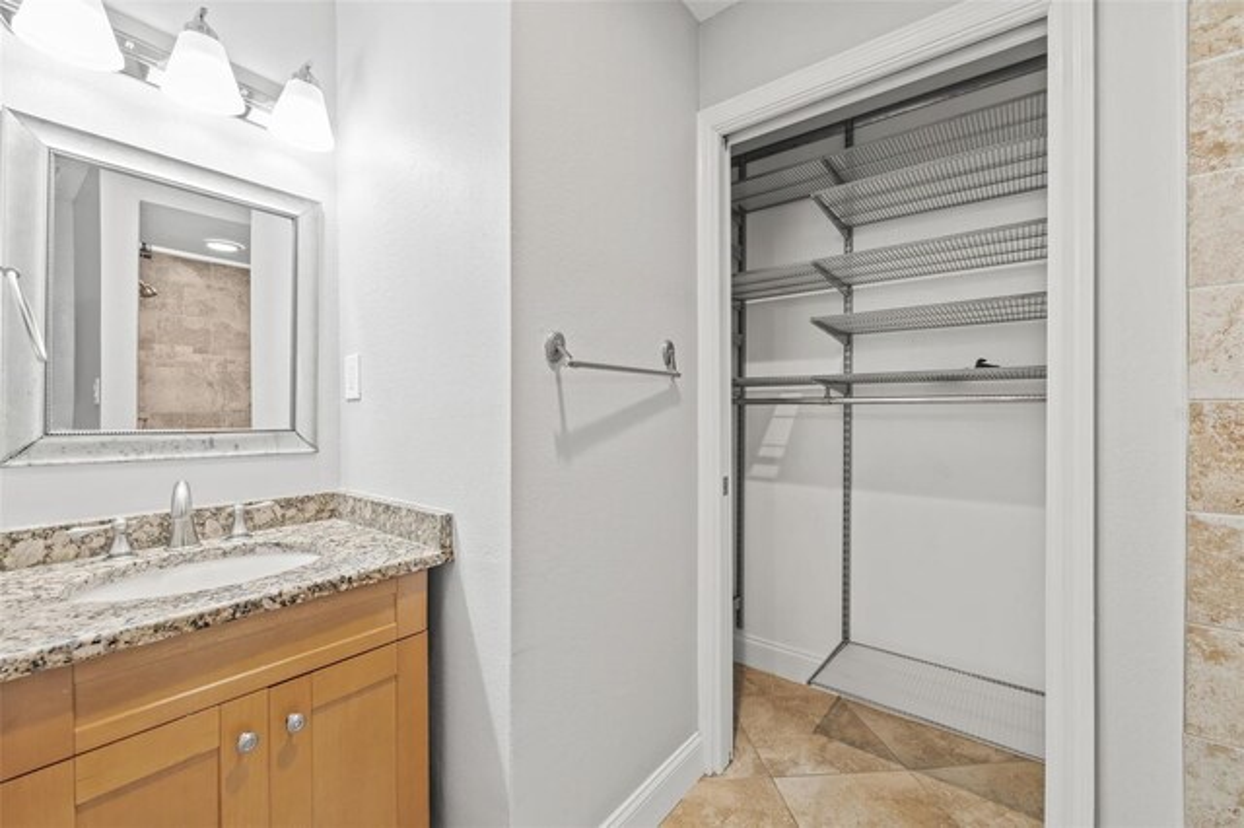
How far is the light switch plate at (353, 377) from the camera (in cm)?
154.0
